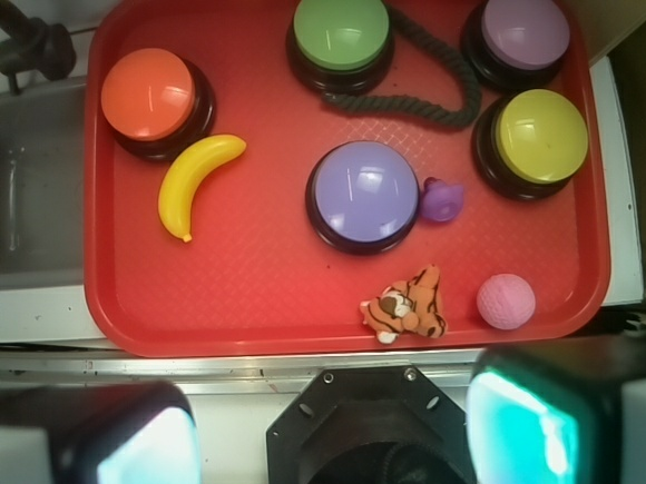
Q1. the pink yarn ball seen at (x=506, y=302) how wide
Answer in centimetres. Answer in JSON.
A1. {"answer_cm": 4.6}

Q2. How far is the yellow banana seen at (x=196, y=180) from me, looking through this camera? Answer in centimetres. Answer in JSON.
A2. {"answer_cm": 30.5}

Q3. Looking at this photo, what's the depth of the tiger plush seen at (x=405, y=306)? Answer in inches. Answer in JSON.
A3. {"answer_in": 11.4}

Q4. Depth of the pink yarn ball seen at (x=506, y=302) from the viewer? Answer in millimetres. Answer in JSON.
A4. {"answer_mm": 284}

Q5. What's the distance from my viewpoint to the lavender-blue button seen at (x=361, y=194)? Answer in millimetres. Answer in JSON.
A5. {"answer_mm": 282}

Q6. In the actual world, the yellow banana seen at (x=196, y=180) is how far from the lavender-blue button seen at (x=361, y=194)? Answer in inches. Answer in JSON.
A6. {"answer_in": 5.5}

